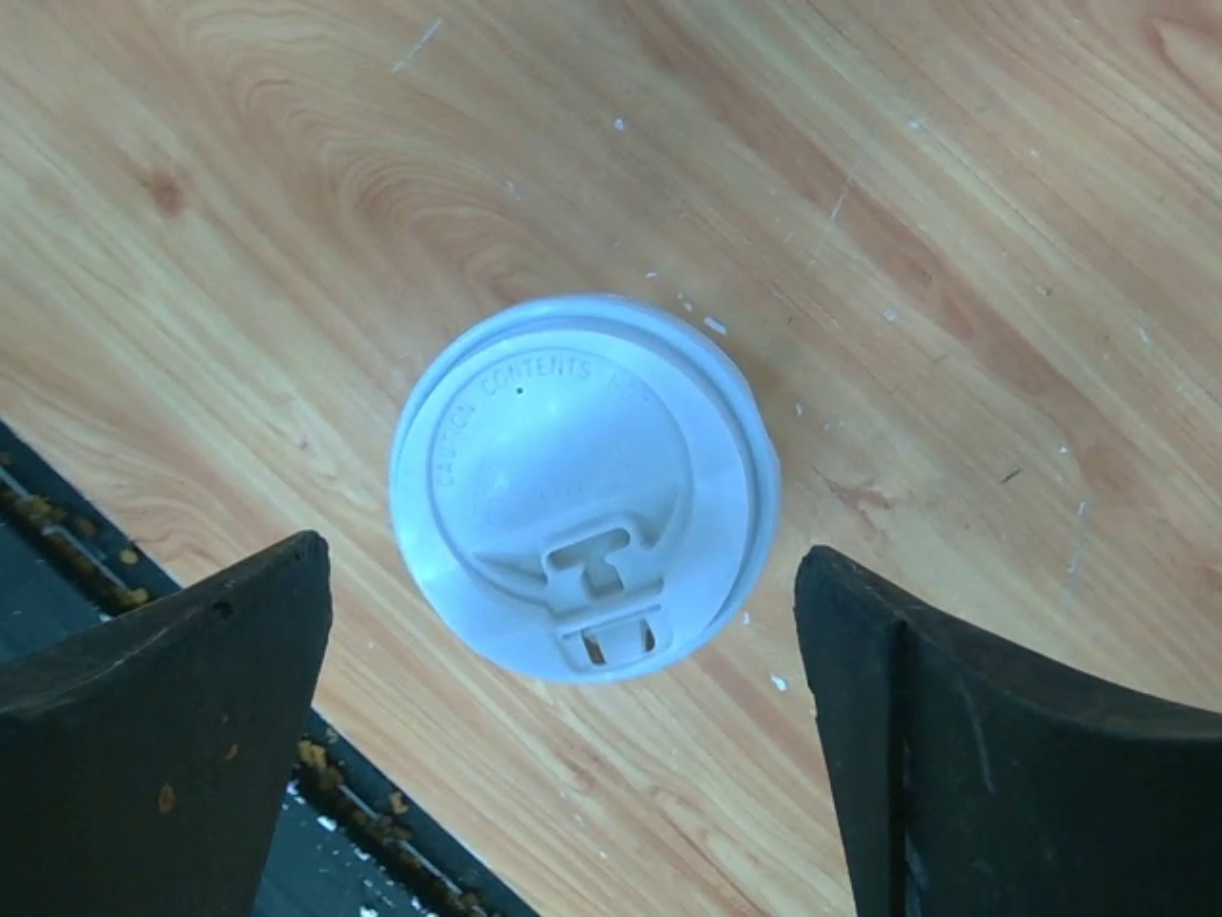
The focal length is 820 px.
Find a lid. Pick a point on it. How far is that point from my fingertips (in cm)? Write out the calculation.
Where the fingertips would meet: pixel (560, 553), depth ~ 14.9 cm
Lid: pixel (587, 469), depth ~ 17.6 cm
Forward = object depth - fingertip depth = 17.6 - 14.9 = 2.7 cm
Right of the fingertips ~ 0.5 cm
Down from the fingertips ~ -1.5 cm
Straight-line distance = sqrt(forward**2 + right**2 + down**2) = sqrt(2.7**2 + 0.5**2 + (-1.5)**2) = 3.1 cm
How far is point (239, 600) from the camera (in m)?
0.111
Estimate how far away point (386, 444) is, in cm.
29.2
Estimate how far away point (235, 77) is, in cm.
27.5
